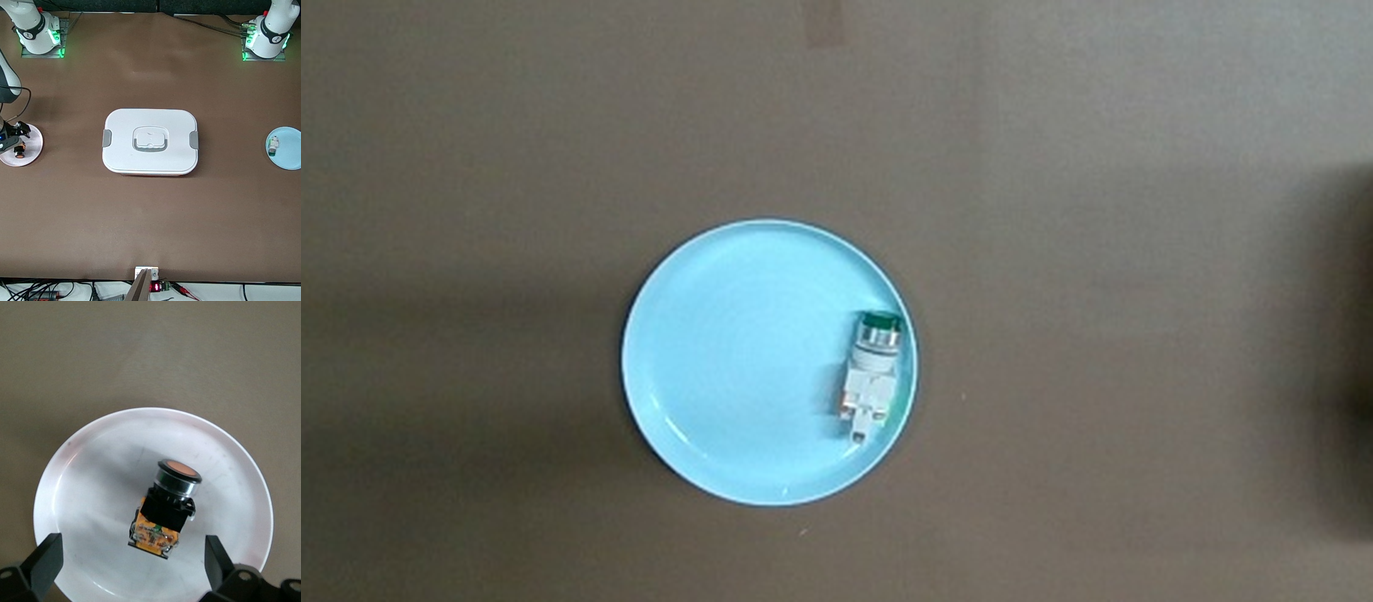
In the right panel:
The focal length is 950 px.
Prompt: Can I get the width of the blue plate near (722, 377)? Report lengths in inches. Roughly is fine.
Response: 7 inches

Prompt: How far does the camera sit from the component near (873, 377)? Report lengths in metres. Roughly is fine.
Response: 0.57 metres

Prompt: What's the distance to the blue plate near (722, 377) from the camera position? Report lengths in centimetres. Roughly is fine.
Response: 60 centimetres

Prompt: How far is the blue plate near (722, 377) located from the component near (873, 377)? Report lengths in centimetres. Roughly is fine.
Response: 10 centimetres

